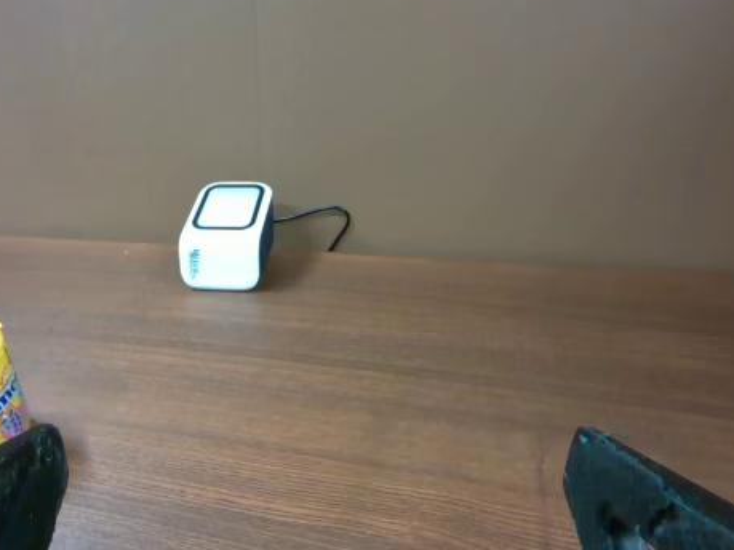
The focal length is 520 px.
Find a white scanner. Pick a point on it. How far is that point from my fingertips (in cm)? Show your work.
Where the fingertips would meet: pixel (315, 451), depth ≈ 9.5 cm
White scanner: pixel (227, 231), depth ≈ 55.7 cm
Ahead = object depth - fingertip depth = 55.7 - 9.5 = 46.2 cm
Right of the fingertips ≈ -9.5 cm
Down from the fingertips ≈ -6.7 cm
Distance = sqrt(ahead^2 + right^2 + down^2) = sqrt(46.2^2 + (-9.5)^2 + (-6.7)^2) = 47.6 cm
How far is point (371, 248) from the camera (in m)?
0.67
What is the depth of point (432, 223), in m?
0.64
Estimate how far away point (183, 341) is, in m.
0.48
